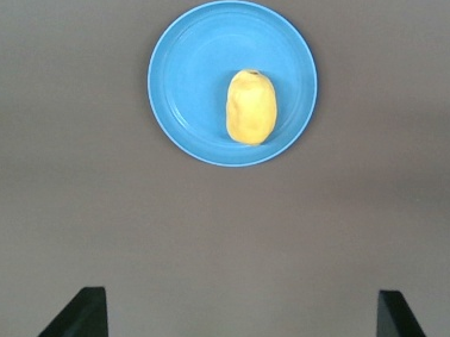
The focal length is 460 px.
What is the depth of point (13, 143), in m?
0.580
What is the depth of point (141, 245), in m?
0.625
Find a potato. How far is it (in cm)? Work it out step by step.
Position in the image: (251, 98)
Edges: (251, 69), (251, 144)
Size in pixels = 144 − 69 = 75 px
Actual size ≈ 8.7 cm
Distance = focal length × actual size / size in pixels = 460 × 8.7 / 75 = 53.4 cm
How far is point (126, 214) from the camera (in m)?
0.611
